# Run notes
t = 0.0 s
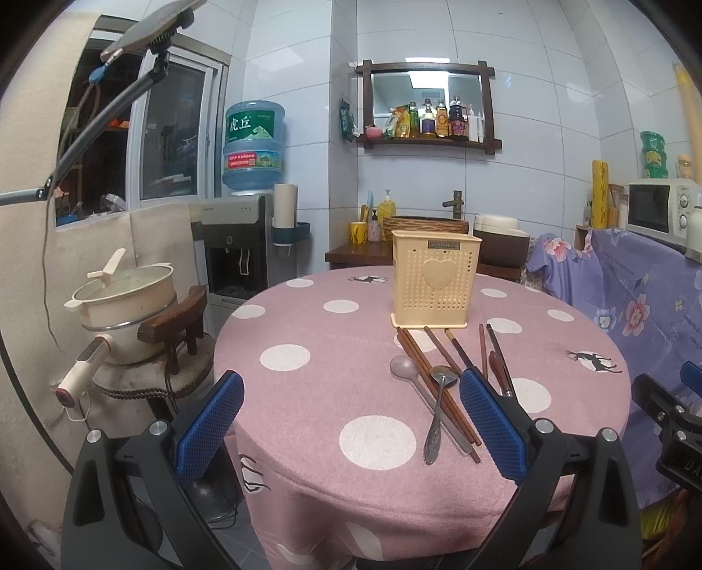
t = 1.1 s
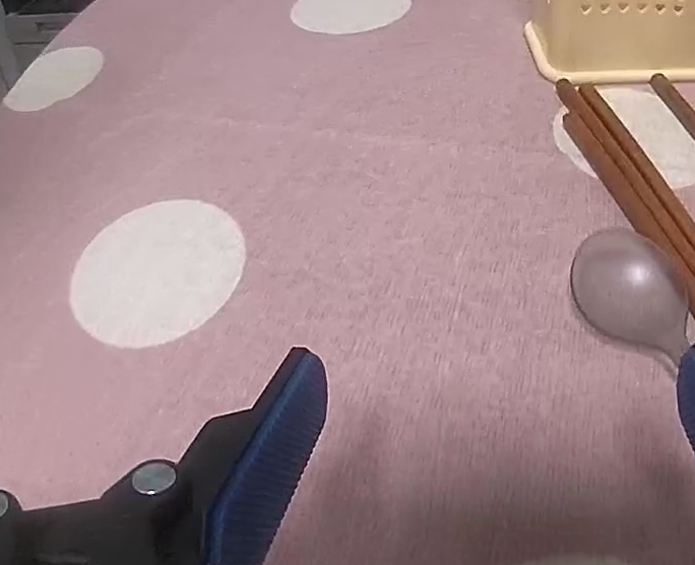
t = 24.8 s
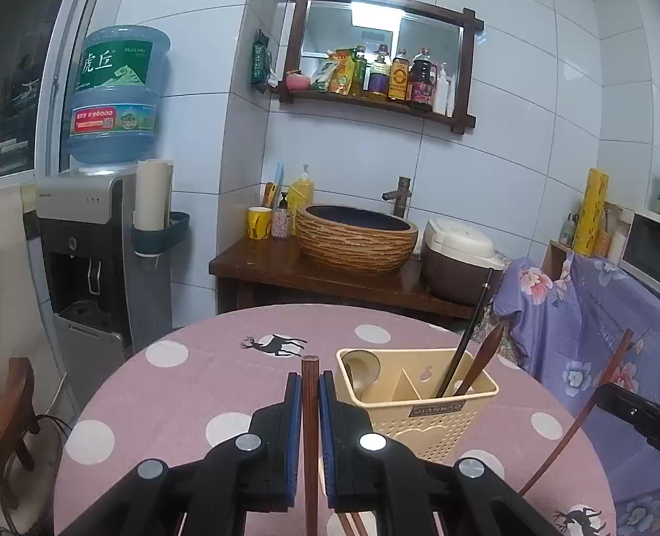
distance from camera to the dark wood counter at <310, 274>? ~853 mm
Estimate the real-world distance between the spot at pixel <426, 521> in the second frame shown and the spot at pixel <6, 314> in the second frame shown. ~171 mm
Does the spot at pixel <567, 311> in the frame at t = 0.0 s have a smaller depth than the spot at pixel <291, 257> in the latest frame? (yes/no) Yes
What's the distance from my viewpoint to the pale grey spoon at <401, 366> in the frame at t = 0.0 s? ~315 mm
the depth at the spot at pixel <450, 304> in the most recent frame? ~824 mm
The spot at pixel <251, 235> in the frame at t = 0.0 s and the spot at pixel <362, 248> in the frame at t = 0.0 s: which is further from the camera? The spot at pixel <362, 248> in the frame at t = 0.0 s
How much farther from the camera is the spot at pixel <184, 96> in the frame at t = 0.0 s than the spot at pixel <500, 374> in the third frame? 259 mm
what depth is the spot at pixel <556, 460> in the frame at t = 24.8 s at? ~318 mm
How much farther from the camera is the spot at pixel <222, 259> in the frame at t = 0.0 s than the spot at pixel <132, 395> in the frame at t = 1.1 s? 854 mm
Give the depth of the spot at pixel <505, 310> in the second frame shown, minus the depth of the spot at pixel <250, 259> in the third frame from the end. -799 mm
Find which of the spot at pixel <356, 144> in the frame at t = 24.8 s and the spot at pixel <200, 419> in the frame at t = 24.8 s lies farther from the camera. The spot at pixel <356, 144> in the frame at t = 24.8 s
